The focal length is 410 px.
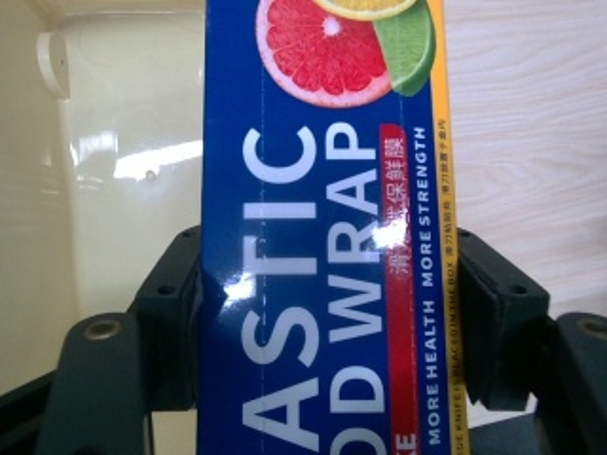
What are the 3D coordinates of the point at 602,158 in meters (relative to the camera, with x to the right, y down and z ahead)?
(0.317, -0.074, 0.452)

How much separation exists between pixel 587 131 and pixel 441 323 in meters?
0.47

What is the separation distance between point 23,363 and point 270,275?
0.25 m

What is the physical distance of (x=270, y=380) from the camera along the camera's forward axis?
0.08m

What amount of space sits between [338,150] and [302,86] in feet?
0.05

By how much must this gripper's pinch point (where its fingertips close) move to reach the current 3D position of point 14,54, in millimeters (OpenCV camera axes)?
(-204, -128, 158)

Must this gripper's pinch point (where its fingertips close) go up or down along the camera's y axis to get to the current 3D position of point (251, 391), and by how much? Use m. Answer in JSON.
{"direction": "down", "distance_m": 0.024}

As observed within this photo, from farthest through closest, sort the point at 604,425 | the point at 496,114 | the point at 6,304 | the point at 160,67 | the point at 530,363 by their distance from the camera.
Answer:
the point at 496,114, the point at 160,67, the point at 6,304, the point at 530,363, the point at 604,425

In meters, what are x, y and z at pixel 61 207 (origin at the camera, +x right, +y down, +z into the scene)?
(-0.197, -0.016, 0.324)

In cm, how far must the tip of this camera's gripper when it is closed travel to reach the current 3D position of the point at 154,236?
27.6

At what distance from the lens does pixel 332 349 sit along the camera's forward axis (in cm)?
8.1

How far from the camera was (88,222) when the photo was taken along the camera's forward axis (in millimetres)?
341

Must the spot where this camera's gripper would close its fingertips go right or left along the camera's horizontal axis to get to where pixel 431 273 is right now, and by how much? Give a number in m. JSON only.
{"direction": "right", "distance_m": 0.023}

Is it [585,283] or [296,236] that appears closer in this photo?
[296,236]

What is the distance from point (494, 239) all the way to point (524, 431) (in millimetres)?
210

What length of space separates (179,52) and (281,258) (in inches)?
13.12

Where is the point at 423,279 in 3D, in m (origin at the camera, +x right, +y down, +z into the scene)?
(0.024, 0.011, 0.085)

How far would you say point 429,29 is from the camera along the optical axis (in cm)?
9.3

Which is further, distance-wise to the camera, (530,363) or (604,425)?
(530,363)

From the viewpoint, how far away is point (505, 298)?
74mm

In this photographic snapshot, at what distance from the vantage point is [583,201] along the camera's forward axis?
0.45 meters

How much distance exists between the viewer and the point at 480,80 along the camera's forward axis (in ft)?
1.37

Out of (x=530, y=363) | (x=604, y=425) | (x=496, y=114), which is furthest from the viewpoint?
(x=496, y=114)

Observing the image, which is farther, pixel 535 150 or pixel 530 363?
pixel 535 150

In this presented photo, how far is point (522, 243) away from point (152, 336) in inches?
17.39

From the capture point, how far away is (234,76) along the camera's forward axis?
8.8 centimetres

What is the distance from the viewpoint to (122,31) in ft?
1.13
